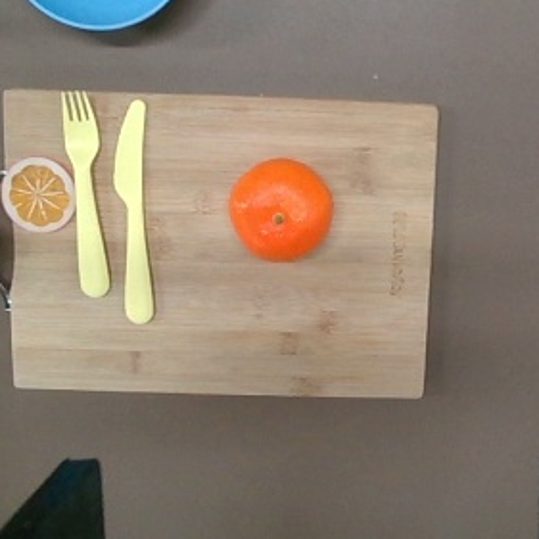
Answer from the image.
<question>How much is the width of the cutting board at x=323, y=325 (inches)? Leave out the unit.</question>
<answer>13</answer>
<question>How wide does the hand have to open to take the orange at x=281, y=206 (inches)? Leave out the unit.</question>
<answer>3</answer>
